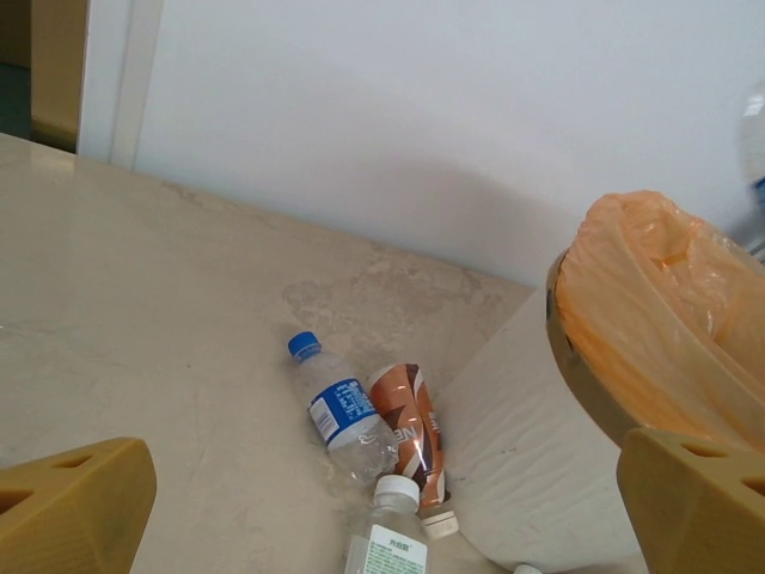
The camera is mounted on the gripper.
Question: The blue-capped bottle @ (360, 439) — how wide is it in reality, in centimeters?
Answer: Approximately 5.4 cm.

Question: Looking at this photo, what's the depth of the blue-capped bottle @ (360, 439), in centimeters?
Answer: Maybe 41.1 cm.

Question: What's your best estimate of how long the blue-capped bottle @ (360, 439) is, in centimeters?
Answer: Estimated 15.6 cm.

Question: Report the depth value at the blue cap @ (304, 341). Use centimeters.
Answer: Roughly 47.4 cm.

